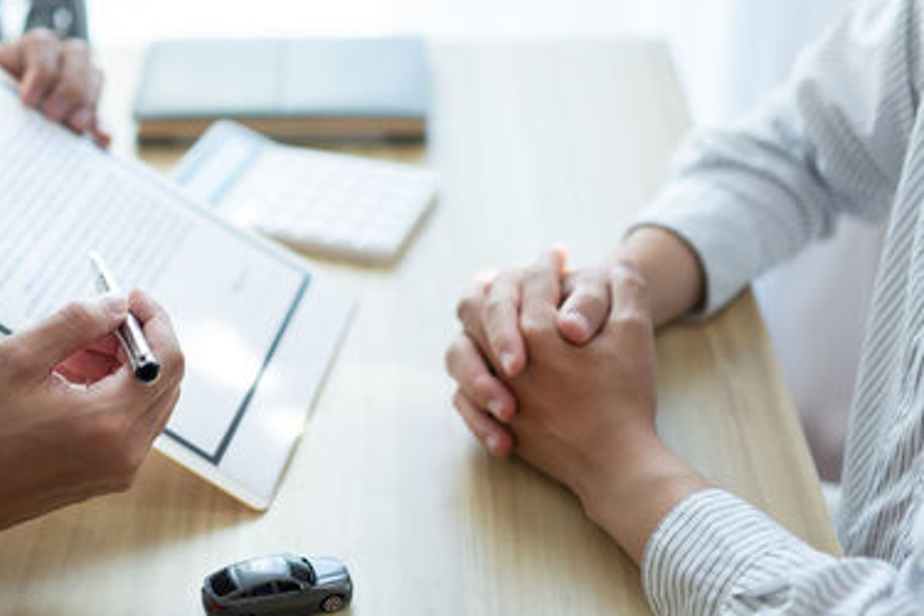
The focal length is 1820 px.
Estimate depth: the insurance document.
101.6 cm

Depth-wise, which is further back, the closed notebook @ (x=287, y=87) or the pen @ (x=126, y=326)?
the closed notebook

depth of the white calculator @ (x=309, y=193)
118.8 cm

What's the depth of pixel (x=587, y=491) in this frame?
94.7 cm

